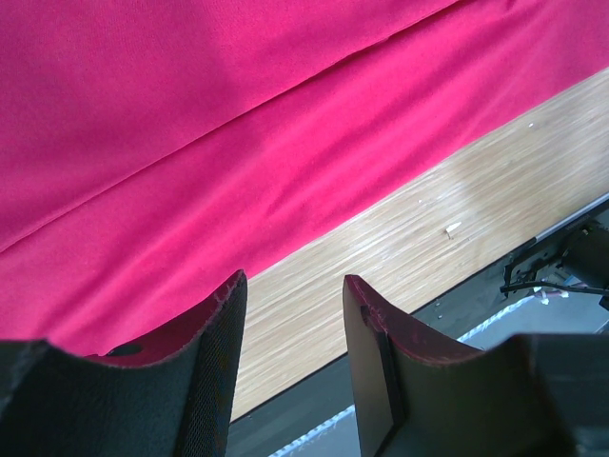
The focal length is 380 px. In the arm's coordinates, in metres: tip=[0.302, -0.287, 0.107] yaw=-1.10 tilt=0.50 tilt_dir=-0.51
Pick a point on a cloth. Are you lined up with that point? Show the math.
Cloth: pixel (186, 140)
Going straight down, the gripper lands at: (236, 183)
Gap right in the image ≈ -0.023 m
Gap up in the image ≈ 0.030 m
Image right, in the arm's axes = (cos(yaw), sin(yaw)) = (cos(-1.10), sin(-1.10)) = (0.454, -0.891)
Image up, in the arm's axes = (-sin(yaw), cos(yaw)) = (0.891, 0.454)
Move = gap right * image right + gap up * image up = -0.023 * (0.454, -0.891) + 0.030 * (0.891, 0.454) = (0.016, 0.034) m
Target = tip + move = (0.302, -0.287) + (0.016, 0.034) = (0.318, -0.253) m
Distance to move = sqrt(0.016^2 + 0.034^2) = 0.038 m
Lined up (within 0.02 m)? 0.038 >= 0.02, so no
